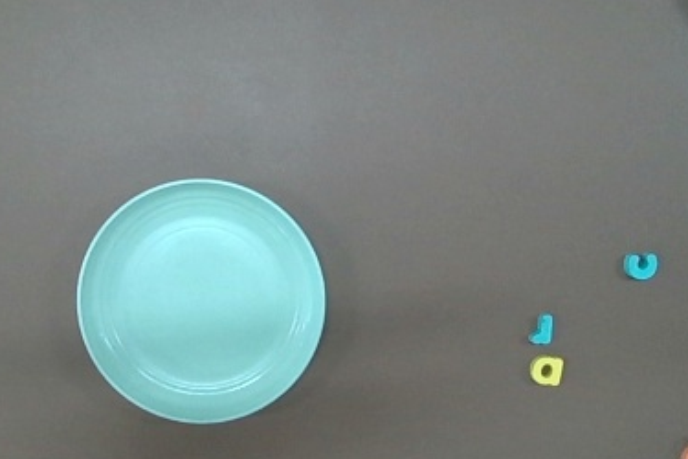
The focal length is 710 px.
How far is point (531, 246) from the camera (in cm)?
59.2
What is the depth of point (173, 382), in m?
0.590
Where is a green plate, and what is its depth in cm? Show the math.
Position in the image: (200, 289)
Endpoints: (77, 302), (325, 302)
Size in pixels = 325 - 77 = 248 px
True size: about 19.8 cm
Depth = focal length * true size / size in pixels = 710 * 19.8 / 248 = 56.7 cm
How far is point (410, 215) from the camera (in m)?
0.587
